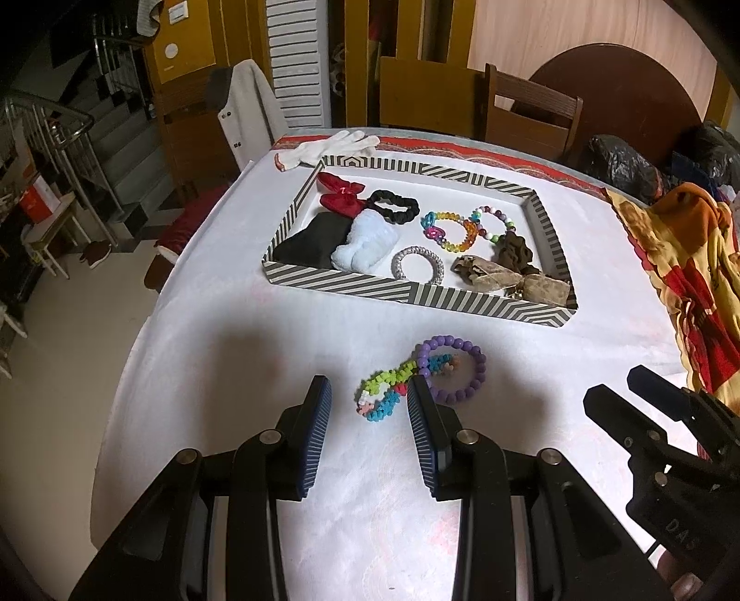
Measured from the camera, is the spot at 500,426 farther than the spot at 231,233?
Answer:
No
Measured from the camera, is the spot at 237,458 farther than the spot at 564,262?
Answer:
No
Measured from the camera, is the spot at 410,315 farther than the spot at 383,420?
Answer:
Yes
